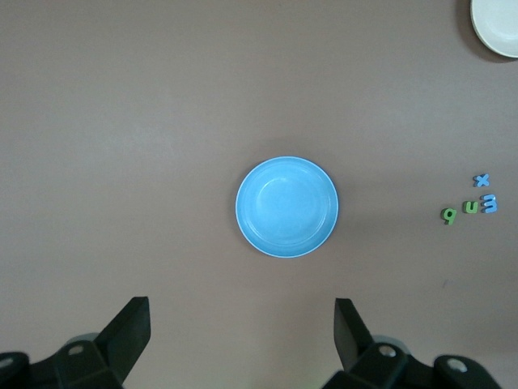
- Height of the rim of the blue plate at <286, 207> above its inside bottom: 2.1 cm
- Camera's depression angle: 83°
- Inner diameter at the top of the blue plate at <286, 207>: 18.7 cm
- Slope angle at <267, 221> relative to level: 2°
